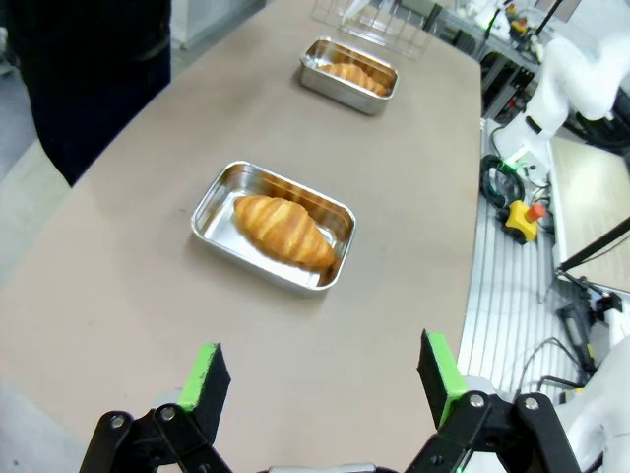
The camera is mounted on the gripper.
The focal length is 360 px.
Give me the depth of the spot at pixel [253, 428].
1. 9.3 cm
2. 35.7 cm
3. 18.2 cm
2
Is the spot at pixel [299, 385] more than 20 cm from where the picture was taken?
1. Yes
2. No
1
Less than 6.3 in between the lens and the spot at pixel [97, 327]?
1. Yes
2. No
2
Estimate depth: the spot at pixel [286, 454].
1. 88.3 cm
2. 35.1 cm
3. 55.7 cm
2
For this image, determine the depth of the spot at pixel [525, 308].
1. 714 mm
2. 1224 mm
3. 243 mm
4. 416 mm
1
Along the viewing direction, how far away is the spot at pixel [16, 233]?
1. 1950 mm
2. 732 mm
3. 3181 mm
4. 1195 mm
4
